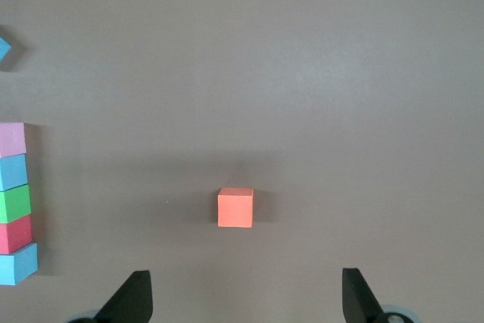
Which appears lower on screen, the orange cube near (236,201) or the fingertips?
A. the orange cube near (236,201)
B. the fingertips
B. the fingertips
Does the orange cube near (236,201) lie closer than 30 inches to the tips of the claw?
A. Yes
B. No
A. Yes
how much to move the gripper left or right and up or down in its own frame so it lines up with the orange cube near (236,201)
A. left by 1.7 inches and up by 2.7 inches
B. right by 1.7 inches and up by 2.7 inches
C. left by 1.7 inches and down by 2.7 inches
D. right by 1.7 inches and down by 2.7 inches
C. left by 1.7 inches and down by 2.7 inches
